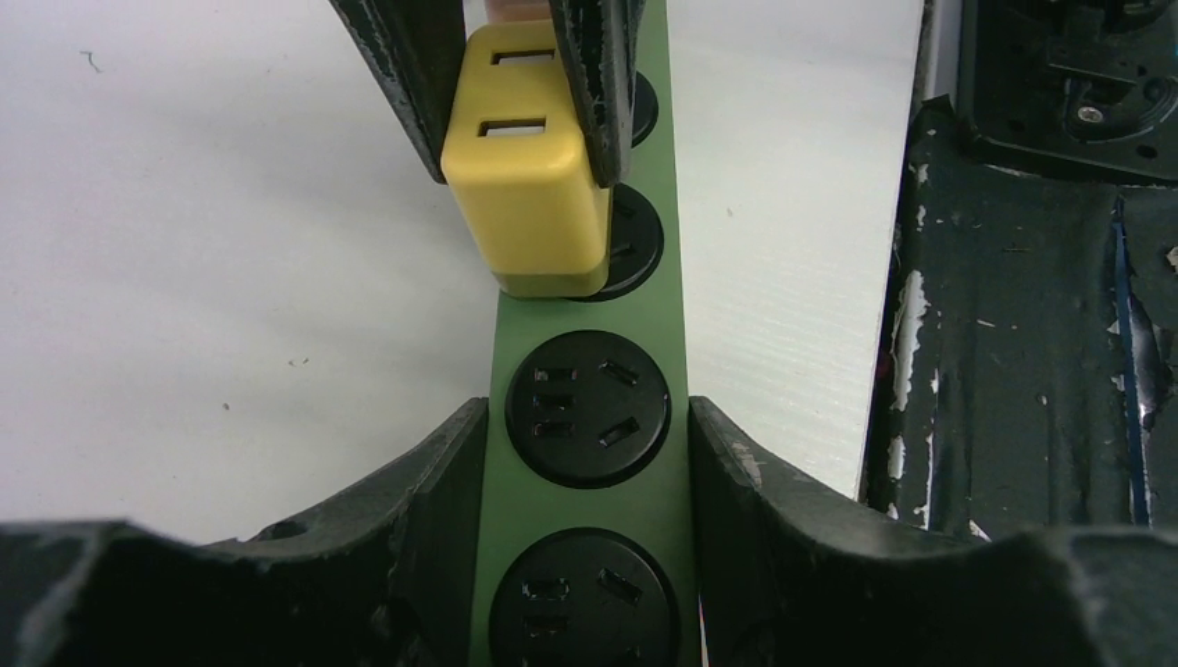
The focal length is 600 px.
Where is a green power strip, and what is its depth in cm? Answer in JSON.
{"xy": [534, 507], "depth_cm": 12.5}
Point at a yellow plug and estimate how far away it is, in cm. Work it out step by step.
Location: (534, 202)
Edges: (452, 190), (583, 144)
Size in pixels = sqrt((583 - 452)**2 + (190 - 144)**2) = 139 px
True size ~ 2.4 cm
Depth = focal length * true size / size in pixels = 600 * 2.4 / 139 = 10.4 cm
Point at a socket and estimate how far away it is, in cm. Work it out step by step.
Location: (586, 402)
Edges: (506, 409), (670, 409)
Size in pixels = 670 - 506 = 164 px
True size ~ 3.6 cm
Depth = focal length * true size / size in pixels = 600 * 3.6 / 164 = 13.2 cm
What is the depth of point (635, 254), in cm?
14.9
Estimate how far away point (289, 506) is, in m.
0.156
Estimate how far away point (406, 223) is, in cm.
19.7
